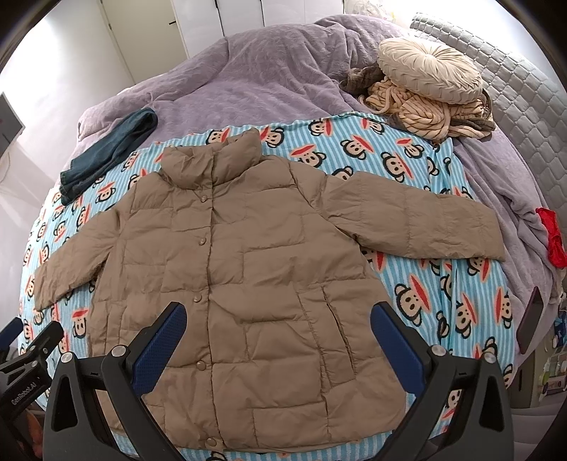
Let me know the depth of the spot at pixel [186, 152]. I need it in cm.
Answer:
43
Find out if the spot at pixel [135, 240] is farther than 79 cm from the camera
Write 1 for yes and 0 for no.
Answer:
0
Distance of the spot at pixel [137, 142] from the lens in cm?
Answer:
55
